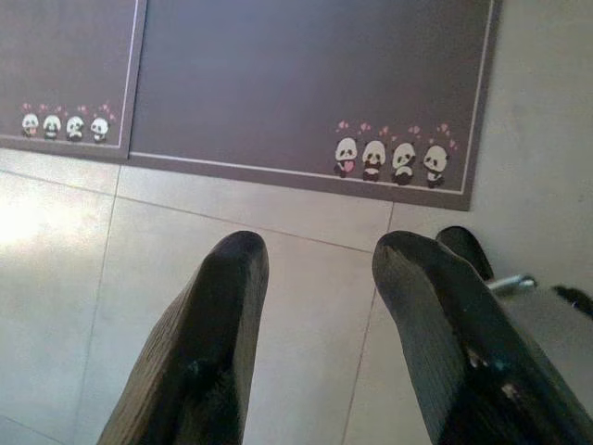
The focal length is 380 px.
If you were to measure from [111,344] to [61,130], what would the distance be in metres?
0.468

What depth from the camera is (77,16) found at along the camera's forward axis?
0.794 metres

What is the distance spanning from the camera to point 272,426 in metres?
0.675

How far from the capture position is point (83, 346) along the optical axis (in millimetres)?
792

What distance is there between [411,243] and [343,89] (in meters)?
0.601

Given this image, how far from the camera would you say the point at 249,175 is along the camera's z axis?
2.253 ft

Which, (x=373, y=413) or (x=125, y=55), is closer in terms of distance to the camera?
(x=373, y=413)

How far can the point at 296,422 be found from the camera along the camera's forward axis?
0.665 meters

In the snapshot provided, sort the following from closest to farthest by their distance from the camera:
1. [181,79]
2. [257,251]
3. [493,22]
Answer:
[257,251] < [493,22] < [181,79]

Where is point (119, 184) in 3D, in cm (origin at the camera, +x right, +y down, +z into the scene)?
(-36.7, -7.6, 76.8)

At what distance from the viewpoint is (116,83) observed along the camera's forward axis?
0.763m

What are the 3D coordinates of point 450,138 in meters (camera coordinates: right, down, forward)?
(0.241, -0.133, 0.598)

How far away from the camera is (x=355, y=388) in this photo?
25.14 inches

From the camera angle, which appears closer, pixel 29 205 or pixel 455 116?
pixel 455 116

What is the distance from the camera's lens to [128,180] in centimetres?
76.2

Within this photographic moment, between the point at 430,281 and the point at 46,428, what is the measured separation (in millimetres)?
1036

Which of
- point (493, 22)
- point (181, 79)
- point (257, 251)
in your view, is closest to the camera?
point (257, 251)

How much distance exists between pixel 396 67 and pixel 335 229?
0.940 feet

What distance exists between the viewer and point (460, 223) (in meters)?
0.596

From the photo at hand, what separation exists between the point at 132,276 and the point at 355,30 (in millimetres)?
628

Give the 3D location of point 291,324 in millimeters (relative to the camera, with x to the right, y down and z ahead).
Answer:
(-14, 180, 667)

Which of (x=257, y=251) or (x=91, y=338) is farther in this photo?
(x=91, y=338)

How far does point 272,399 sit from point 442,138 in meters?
0.535
